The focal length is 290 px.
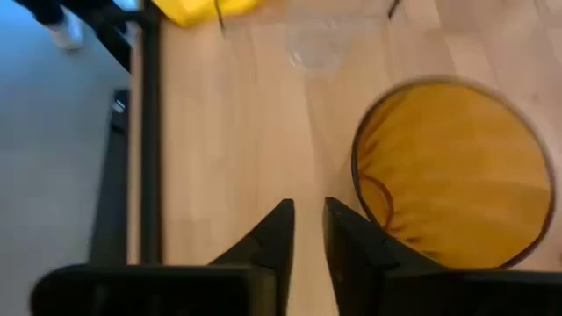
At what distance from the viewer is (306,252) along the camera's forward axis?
0.262 metres

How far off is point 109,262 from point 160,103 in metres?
0.399

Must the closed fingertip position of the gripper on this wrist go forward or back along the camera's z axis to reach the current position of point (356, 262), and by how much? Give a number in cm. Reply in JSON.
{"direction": "back", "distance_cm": 4.2}

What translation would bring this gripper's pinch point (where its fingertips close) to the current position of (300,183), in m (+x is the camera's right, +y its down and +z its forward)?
(0.007, 0.003, 0.171)

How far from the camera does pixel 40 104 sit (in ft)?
3.897

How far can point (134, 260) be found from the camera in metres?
0.291

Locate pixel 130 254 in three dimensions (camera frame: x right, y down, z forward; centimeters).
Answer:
(-16.1, 9.9, 29.7)

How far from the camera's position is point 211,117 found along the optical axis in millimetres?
348

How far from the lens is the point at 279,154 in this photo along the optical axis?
0.290m

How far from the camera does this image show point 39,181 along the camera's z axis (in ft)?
3.589

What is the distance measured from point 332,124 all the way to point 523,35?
326mm

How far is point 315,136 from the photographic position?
0.970 ft

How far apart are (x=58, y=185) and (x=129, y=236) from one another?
3.462ft

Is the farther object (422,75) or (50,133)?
(50,133)

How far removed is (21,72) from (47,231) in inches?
28.81

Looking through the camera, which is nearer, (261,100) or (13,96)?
(261,100)

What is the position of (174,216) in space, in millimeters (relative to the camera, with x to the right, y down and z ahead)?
(-120, 61, 312)

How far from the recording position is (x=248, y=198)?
0.277m

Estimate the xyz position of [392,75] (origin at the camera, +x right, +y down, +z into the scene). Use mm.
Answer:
(122, -96, 317)

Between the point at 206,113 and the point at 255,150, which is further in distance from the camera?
the point at 206,113

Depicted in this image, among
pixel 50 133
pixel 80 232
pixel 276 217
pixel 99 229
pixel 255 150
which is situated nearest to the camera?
pixel 276 217

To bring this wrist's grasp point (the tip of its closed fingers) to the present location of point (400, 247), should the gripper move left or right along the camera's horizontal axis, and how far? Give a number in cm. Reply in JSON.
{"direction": "right", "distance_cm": 1.7}

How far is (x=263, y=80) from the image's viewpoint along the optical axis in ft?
1.033

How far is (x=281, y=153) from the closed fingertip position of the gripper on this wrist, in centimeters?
18.3

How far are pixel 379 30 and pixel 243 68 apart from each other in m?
0.167

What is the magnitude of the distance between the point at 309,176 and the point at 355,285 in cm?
21.4

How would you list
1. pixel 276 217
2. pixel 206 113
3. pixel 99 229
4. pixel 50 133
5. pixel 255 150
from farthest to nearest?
pixel 50 133 → pixel 99 229 → pixel 206 113 → pixel 255 150 → pixel 276 217
